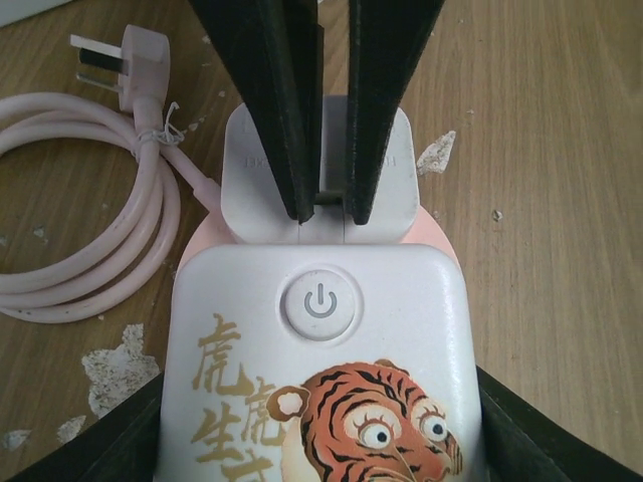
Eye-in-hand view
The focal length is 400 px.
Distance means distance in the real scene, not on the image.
Could you work out the distance between the spot at pixel (110, 32) and the spot at pixel (527, 163)? No need to be exact. Say it as you would aloud.
Two hundred twenty-five millimetres
how much deeper in the frame is the spot at pixel (110, 32) than the spot at pixel (295, 141)
No need to be exact. Say it as you would aloud.
One hundred ten millimetres
Assess if the spot at pixel (262, 154) is at a larger distance from the camera than the spot at pixel (527, 163).
No
How far away does the spot at pixel (567, 293) sit from the point where this was shot? No need to be exact. Say it as you would aloud.
One hundred sixty-five millimetres
